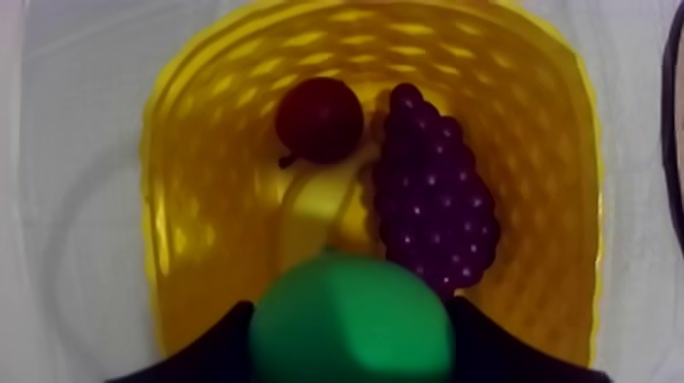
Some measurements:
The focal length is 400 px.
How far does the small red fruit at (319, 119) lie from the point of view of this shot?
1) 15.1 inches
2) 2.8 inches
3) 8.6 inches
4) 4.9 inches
3
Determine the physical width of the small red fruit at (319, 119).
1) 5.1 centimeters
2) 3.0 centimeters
1
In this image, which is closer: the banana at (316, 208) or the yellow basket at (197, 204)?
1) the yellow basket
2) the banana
1
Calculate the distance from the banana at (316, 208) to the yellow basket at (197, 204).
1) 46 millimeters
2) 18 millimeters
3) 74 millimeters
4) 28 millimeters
3
